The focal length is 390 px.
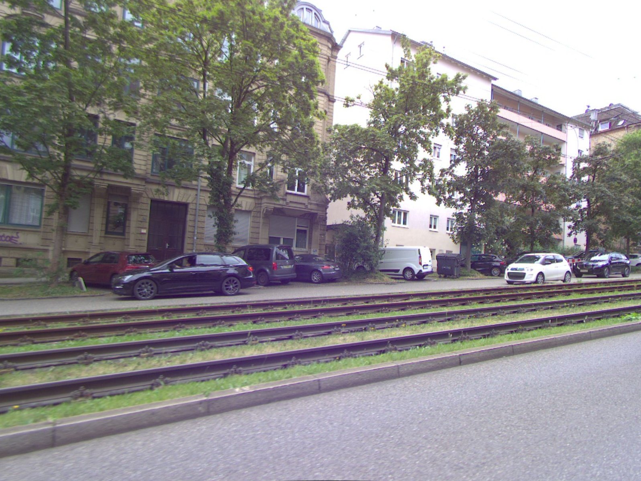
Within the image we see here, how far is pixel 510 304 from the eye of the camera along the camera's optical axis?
9.47m

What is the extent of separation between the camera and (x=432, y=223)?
104ft

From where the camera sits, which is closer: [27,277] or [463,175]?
[27,277]

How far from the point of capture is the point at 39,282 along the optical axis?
16196mm

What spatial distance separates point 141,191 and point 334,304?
51.9 ft

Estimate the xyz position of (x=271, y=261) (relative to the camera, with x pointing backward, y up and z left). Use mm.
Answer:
(-17486, -876, 2187)

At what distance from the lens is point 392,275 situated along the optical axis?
2236cm

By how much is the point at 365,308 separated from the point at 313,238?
1640 cm

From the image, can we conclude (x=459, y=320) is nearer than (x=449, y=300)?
Yes

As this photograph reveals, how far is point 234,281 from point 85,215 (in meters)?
11.0

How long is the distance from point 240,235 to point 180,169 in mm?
6703

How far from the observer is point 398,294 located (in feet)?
38.0

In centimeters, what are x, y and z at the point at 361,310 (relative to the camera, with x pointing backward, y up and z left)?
(-909, -155, -94)

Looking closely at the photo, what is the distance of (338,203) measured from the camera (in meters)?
33.5

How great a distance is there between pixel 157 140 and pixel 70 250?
32.7ft

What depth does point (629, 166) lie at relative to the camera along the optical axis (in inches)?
1348

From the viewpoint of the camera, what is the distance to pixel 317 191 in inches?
981

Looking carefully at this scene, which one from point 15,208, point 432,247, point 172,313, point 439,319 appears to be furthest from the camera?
point 432,247

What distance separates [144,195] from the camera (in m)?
20.9

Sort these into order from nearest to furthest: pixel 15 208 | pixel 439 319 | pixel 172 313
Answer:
pixel 439 319 → pixel 172 313 → pixel 15 208

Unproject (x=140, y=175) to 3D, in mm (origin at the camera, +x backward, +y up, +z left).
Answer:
(-20074, 3130, 9025)

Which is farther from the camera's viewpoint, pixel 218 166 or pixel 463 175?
pixel 463 175

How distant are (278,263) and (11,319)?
10987 mm
